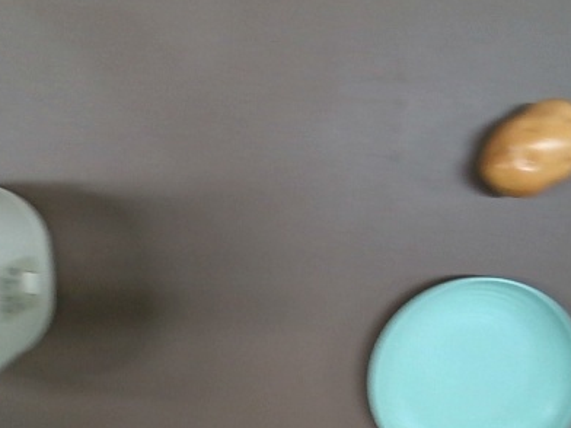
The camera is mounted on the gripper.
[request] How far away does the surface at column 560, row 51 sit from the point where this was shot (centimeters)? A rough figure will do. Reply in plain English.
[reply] The camera is 51 cm from the surface at column 560, row 51.
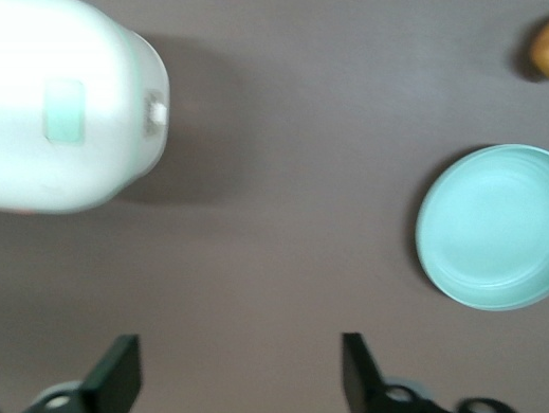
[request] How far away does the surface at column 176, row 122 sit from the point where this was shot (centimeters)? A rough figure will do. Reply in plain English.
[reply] The camera is 46 cm from the surface at column 176, row 122.
